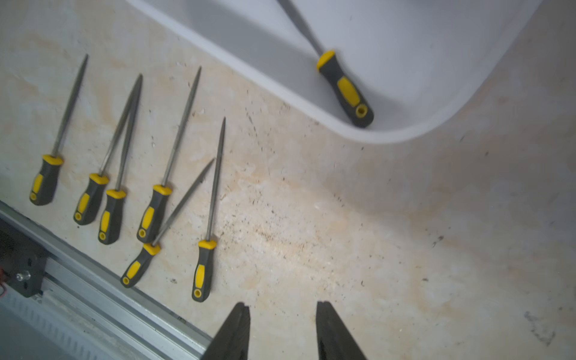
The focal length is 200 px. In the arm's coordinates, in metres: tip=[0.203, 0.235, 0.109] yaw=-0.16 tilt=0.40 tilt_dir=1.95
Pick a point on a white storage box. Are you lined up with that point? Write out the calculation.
White storage box: pixel (420, 46)
Where the gripper would land: (308, 231)
Offset right in the image ≈ 0.080 m
Offset up in the image ≈ 0.139 m
Image right, in the arm's axes = (cos(yaw), sin(yaw)) = (cos(-0.16), sin(-0.16)) = (0.987, -0.159)
Image up, in the arm's axes = (-sin(yaw), cos(yaw)) = (0.159, 0.987)
Move = offset right × image right + offset up × image up = 0.080 × (0.987, -0.159) + 0.139 × (0.159, 0.987) = (0.101, 0.124) m
New position = tip + move = (0.203, 0.235) + (0.101, 0.124) = (0.304, 0.359) m
Distance to move = √(0.101² + 0.124²) = 0.160 m
Lined up (within 0.02 m)? 0.160 ≥ 0.02, so no
